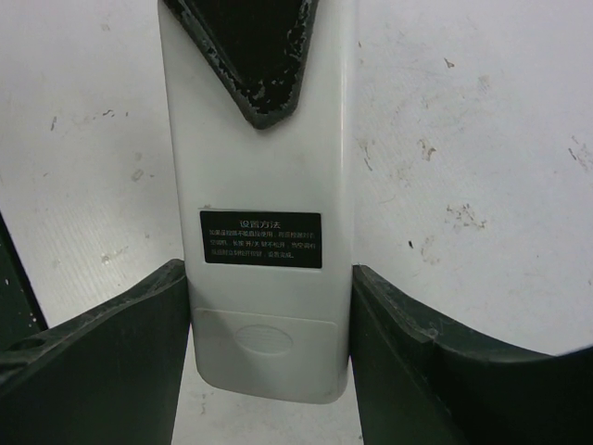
**Can you estimate how far the surface at 252,81 is from the surface at 412,333?**
0.069m.

**Depth of the surface at 10,275 from the viewer?**
0.299m.

**Checking: how far is the surface at 356,343 from my camera right now?**
0.122m.

**How far is the surface at 412,333 from me, looking through this camera?**
0.082m.

**Does the camera see the surface at 562,57 at a greater distance than the surface at 252,81? Write 1 for yes and 0 for no.**
1

**How far off is the surface at 187,204 from whoever took this picture?**
0.119m.

**the depth at the surface at 283,347?**
0.127m.

**Using depth, how far is the surface at 10,275 from the surface at 283,347?**
0.278m.

